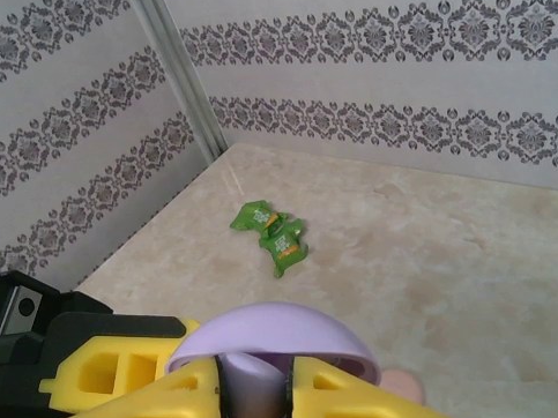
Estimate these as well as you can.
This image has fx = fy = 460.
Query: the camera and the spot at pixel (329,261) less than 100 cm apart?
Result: yep
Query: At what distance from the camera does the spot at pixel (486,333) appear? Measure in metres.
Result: 0.452 m
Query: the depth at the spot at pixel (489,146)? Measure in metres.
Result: 0.582 m
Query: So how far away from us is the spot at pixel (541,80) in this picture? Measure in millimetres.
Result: 496 mm
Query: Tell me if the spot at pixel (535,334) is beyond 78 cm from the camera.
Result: nope
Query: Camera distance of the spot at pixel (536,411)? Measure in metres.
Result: 0.386 m
